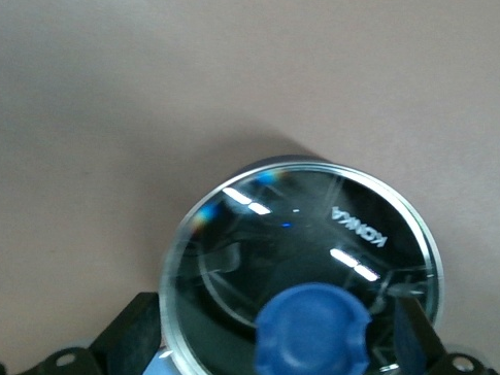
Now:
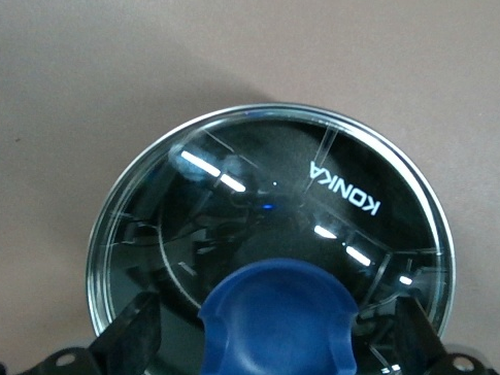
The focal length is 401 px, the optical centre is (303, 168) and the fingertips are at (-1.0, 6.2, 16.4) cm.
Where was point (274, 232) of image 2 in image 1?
[304, 257]
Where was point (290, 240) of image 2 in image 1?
[316, 264]
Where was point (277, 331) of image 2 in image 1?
[309, 335]
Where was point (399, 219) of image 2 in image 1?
[401, 248]
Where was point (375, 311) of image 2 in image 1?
[378, 317]
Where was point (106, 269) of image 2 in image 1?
[177, 285]
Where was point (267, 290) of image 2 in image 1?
[303, 305]
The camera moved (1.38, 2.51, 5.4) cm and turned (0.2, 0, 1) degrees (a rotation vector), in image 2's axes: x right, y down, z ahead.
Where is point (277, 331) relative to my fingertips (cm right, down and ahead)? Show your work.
Same point in image 1: (309, 335)
Lens distortion: small
Corrected for the turn = (309, 335) rotated by (-0.2, 0, -1) degrees = (312, 337)
Disparity in x = 312 - 277 = 35 px
Pixels from centre = 312 - 303 = 9 px
Depth = (focal length * move right - pixels from centre * move ahead) / disparity = (401 * 1.38 - 9 * 5.4) / 35 = (553.38 - 48.6) / 35 = 504.78 / 35 = 14.4 cm
Right of the camera = (x - centre x) * depth / focal length = (277 - 303) * 14.4 / 401 = -0.9 cm
Down from the camera = (y - centre y) * depth / focal length = (331 - 168) * 14.4 / 401 = 5.9 cm
From the fingertips = (right, down, depth) - fingertips = (-0.9, 5.9, 14.4) - (-1.0, 6.2, 16.4) = (0.1, -0.3, -2.0) cm
Between the fingers? yes
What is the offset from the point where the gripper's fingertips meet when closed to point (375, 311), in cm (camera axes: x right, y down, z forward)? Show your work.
Same point in image 1: (378, 317)
Lens distortion: small
Corrected for the turn = (378, 317) rotated by (-0.2, 0, -1) degrees = (381, 317)
Disparity in x = 381 - 375 = 6 px, too small to triangulate
Depth by eye: about 19.1 cm
Right of the camera = (x - centre x) * depth / focal length = (375 - 303) * 19.1 / 401 = 3.4 cm
Down from the camera = (y - centre y) * depth / focal length = (311 - 168) * 19.1 / 401 = 6.8 cm
From the fingertips = (right, down, depth) - fingertips = (3.4, 6.8, 19.1) - (-1.0, 6.2, 16.4) = (4.4, 0.6, 2.7) cm
Between the fingers? no
